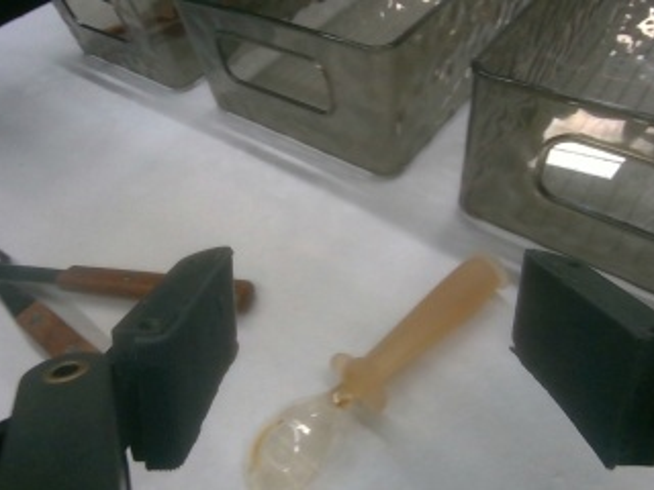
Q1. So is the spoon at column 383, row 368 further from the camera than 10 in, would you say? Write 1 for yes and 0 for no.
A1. 0

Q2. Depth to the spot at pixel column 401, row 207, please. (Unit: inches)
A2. 9 in or so.

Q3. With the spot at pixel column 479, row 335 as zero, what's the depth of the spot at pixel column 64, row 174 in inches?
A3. My estimate is 4 in.

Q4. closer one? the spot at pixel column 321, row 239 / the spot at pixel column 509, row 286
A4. The spot at pixel column 509, row 286 is nearer the lens.

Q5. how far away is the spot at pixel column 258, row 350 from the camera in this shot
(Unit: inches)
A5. It's about 8 in away.

